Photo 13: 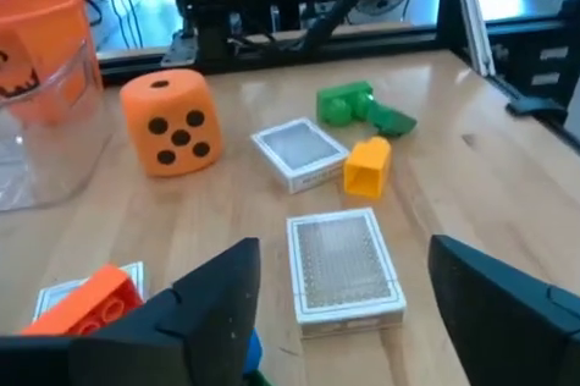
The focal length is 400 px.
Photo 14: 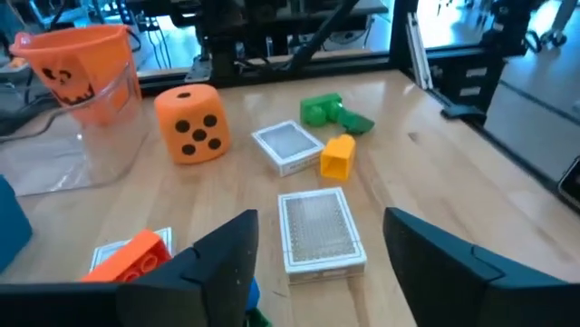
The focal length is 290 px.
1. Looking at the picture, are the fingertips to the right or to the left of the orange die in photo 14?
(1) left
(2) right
2
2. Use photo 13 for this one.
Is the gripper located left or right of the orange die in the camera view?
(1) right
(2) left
1
